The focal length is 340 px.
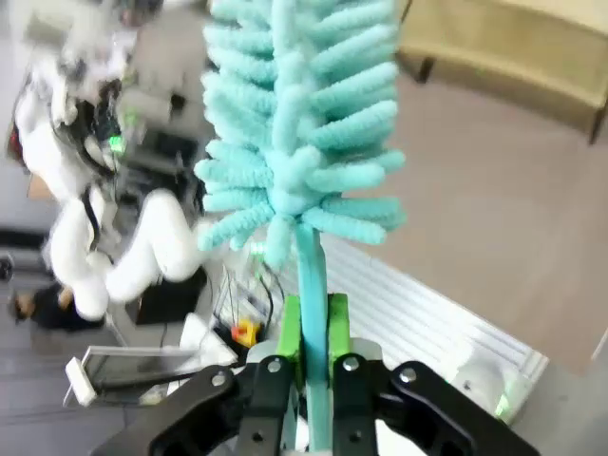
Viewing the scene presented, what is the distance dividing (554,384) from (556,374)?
42 mm

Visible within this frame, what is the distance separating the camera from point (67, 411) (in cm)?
267.3

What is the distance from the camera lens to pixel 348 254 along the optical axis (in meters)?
0.95

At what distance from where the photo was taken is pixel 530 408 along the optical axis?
111.9cm

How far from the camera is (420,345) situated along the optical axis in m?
0.80

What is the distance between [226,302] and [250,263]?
0.862 feet

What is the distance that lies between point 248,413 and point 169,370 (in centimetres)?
103.9

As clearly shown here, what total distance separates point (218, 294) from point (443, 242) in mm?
892

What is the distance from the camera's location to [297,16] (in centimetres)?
9.0

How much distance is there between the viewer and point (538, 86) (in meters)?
0.53

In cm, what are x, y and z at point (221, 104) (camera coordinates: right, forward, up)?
(-2.6, 10.2, 4.2)

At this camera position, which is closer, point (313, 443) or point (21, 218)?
point (313, 443)

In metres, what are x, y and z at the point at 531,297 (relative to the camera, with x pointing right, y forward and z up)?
(0.426, 0.536, -0.118)

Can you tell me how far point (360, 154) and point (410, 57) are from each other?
761 mm

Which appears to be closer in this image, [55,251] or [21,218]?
[55,251]

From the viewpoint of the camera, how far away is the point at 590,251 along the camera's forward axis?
46.7 centimetres

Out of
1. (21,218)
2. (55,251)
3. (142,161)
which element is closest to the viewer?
(55,251)

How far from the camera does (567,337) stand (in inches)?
18.88

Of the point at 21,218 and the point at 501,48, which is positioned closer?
the point at 501,48

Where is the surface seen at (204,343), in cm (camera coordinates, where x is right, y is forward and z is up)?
(-34.9, 114.0, -38.5)

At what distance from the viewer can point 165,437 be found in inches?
2.98

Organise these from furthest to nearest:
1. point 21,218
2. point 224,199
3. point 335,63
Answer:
point 21,218
point 224,199
point 335,63

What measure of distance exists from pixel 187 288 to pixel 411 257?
2.10 meters
